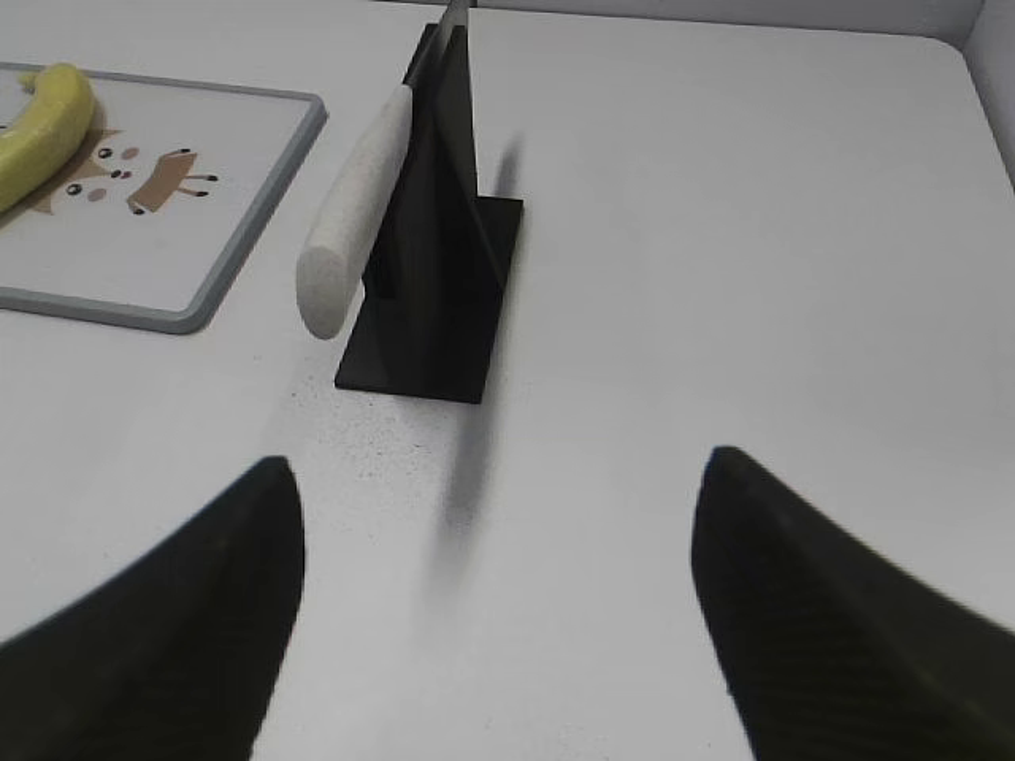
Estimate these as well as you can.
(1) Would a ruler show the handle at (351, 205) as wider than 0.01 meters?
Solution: Yes.
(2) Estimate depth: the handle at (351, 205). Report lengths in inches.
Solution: 11 inches.
